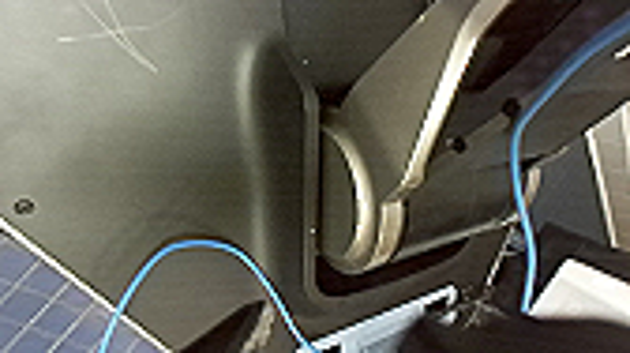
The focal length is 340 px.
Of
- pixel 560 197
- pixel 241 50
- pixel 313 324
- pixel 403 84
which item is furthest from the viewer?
pixel 560 197

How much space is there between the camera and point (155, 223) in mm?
231

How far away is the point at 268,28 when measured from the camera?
0.803ft

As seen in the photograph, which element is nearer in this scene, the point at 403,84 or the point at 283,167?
the point at 403,84

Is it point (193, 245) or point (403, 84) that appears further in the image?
point (193, 245)

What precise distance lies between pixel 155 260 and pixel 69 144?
3.44 inches

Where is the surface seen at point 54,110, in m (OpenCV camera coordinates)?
(-0.150, -0.044, 0.196)

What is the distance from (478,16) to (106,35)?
0.675 feet

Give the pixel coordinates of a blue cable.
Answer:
(193, 245)

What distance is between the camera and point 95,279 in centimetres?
21.9

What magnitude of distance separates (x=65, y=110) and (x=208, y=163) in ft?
0.290

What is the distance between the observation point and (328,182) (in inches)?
9.39

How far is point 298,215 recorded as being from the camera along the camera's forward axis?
0.822 ft

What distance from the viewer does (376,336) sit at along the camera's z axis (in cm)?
35.2

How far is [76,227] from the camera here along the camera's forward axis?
210 mm

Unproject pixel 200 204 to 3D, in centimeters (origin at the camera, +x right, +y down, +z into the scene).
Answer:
(-8.0, 1.3, 24.3)

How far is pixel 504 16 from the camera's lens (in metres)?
0.153

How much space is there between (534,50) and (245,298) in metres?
0.248
